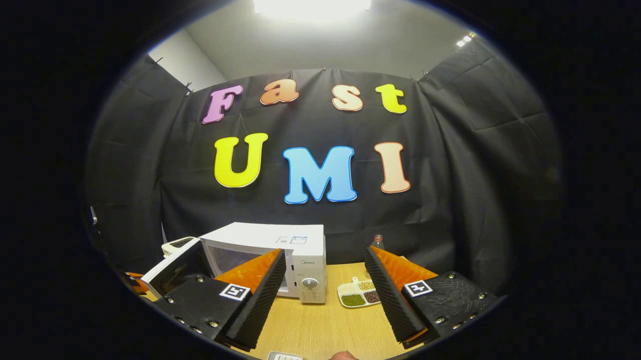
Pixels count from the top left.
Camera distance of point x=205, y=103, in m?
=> Close to 0.759 metres.
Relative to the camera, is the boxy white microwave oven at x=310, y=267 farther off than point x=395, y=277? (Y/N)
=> Y
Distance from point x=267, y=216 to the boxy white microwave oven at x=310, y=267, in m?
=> 0.442 metres
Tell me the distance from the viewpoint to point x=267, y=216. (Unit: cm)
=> 73.1 centimetres, roughly.
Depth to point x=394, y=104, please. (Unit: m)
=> 0.809 metres from the camera.
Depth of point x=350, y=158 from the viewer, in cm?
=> Maybe 77.5 centimetres.
